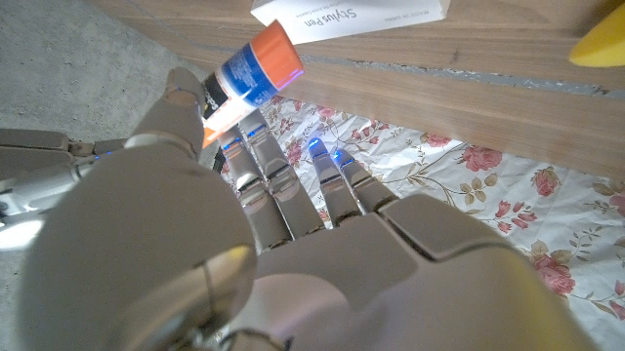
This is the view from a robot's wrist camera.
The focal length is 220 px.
Camera-to-paper at [353, 15] range, in millimeters?
Answer:
184
How far from the paper at [353, 15] is the spot at pixel [122, 17], in millimeters?
Answer:
606
Find the depth of the spot at pixel [316, 52]. I need it in millimeters.
Answer:
310
Can you tell how far the spot at pixel [472, 175] is from the camera, in millimeters?
Answer:
432
Who's farther from the camera here, the spot at pixel [425, 143] or the spot at pixel [397, 98]?
Answer:
spot at pixel [425, 143]
How far from the camera would you say the spot at pixel [456, 73] is, in millimeters?
Answer:
235
Distance of the spot at pixel [122, 17] from the lens, in millimeters?
Answer:
505
Please report the distance between the lens and the spot at pixel [55, 44]. I need it in millimeters.
Answer:
481
